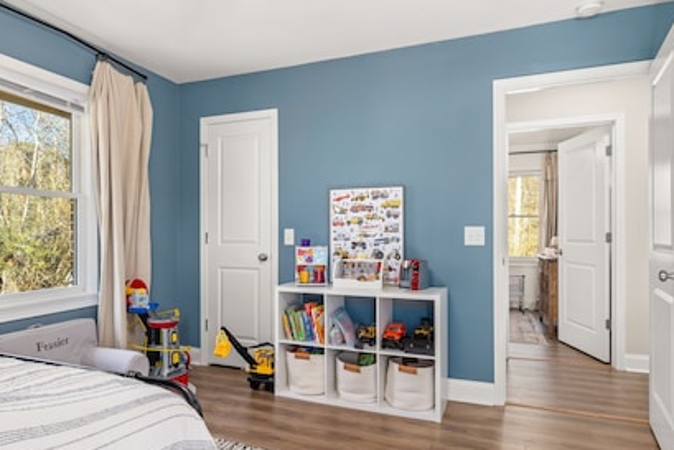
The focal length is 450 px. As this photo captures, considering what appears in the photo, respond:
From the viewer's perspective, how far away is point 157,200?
3.69 meters

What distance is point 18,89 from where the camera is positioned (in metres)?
2.60

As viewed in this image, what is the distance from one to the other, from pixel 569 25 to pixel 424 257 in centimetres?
172

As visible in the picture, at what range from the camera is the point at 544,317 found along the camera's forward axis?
225 inches

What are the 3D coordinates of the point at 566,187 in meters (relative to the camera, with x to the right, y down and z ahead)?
(2.29, -0.37, 4.72)

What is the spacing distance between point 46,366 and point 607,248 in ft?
13.9

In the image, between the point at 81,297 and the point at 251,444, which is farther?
the point at 81,297

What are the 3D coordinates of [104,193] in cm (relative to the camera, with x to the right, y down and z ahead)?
(-158, -21, 295)

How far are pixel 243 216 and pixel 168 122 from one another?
1.07 meters

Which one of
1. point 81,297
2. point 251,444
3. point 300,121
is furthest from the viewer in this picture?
point 300,121

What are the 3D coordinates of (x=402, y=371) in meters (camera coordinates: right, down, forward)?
(0.41, 0.93, 2.82)

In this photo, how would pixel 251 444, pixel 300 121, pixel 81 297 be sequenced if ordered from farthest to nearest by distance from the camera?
pixel 300 121 > pixel 81 297 > pixel 251 444

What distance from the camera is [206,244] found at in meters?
3.86

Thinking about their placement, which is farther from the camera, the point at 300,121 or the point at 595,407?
the point at 300,121

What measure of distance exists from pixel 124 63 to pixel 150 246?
1417mm

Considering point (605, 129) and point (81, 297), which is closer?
point (81, 297)

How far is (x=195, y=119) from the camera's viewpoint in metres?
3.93

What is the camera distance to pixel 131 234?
319 cm

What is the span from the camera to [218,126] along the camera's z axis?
3856 millimetres

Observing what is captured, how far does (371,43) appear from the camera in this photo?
3.26 m

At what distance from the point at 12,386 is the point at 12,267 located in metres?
1.83

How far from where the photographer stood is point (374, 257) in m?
3.35

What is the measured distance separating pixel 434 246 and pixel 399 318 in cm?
58
